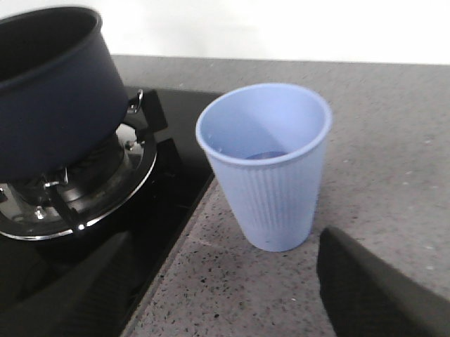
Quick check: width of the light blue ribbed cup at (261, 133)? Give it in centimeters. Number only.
7.3

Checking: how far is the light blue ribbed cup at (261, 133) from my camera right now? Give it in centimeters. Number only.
25.6

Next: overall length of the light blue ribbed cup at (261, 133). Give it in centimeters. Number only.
11.2

